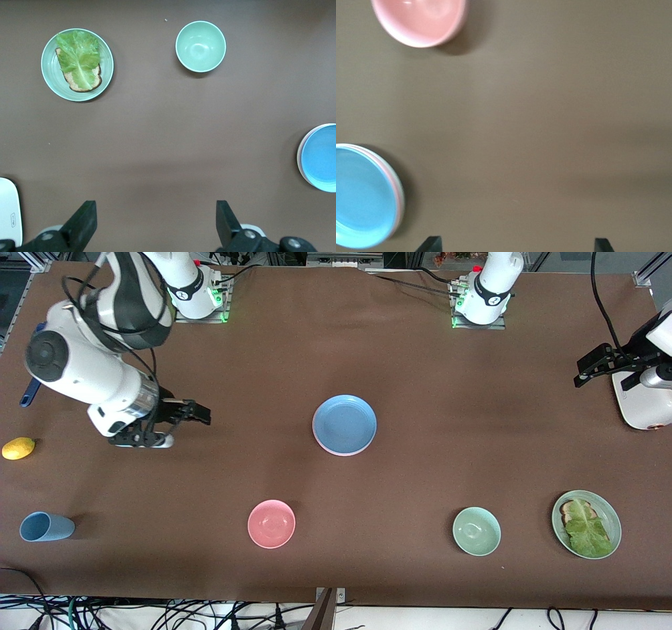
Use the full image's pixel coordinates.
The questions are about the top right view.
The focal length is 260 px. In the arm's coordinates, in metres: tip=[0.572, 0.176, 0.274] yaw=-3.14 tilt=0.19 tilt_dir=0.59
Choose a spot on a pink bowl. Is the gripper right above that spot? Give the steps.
Pink bowl: at (419, 14)
Going straight down, the gripper lands at: (555, 149)
Offset right in the picture ≈ -0.212 m
Offset up in the picture ≈ 0.215 m
Picture right, in the arm's axes = (cos(yaw), sin(yaw)) = (cos(-3.14), sin(-3.14)) = (-1.000, -0.002)
Picture up, in the arm's axes = (-sin(yaw), cos(yaw)) = (0.002, -1.000)
Move = offset right × picture right + offset up × picture up = -0.212 × (-1.000, -0.002) + 0.215 × (0.002, -1.000) = (0.212, -0.215) m
New position = tip + move = (0.572, 0.176) + (0.212, -0.215) = (0.784, -0.039) m
Distance to move = √(0.212² + (-0.215)²) = 0.302 m
Lined up (within 0.02 m)? 0.302 ≥ 0.02, so no
